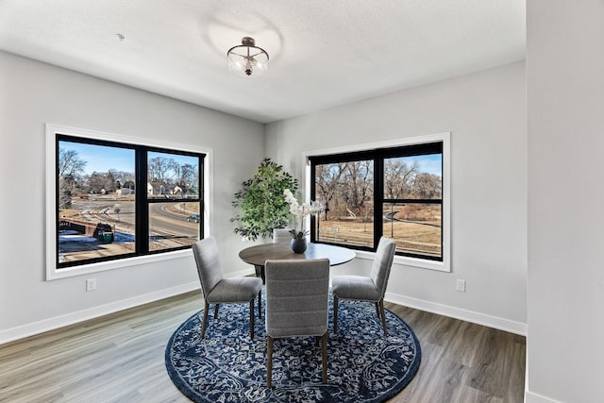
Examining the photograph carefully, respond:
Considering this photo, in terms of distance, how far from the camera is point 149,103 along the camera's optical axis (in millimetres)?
3535

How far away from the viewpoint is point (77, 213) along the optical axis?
10.2 feet

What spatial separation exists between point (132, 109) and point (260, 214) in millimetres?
2159

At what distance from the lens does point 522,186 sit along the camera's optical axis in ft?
8.84

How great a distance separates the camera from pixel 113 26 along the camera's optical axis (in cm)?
217

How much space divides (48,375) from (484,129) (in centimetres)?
443

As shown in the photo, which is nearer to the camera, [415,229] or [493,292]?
[493,292]

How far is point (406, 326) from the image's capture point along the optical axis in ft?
9.39

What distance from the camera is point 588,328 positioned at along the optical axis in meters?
1.55

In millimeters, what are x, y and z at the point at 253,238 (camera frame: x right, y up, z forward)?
(-785, -594, 4445)

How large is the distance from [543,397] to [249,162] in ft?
14.1

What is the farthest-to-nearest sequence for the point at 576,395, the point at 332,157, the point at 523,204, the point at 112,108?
the point at 332,157 > the point at 112,108 > the point at 523,204 > the point at 576,395

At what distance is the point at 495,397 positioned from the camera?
184cm

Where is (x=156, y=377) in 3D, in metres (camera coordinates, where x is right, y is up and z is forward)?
(-1.08, -1.31, 2.05)

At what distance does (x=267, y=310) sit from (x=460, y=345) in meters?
1.84

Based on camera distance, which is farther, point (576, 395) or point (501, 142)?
point (501, 142)

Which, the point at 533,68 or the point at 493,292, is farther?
the point at 493,292

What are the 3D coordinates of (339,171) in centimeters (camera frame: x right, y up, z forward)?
(58, 47, 429)

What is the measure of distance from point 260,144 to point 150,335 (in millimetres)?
3342

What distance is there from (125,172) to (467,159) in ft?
13.3

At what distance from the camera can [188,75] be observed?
302 centimetres

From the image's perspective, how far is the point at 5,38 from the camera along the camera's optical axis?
2.33 meters

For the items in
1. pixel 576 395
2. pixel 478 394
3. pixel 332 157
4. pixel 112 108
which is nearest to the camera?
pixel 576 395
